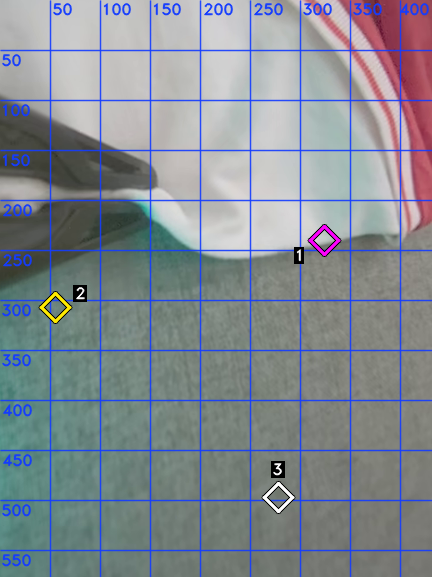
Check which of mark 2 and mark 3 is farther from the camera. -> Mark 3.
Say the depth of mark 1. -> 4.5 in.
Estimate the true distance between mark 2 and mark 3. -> 2.6 in.
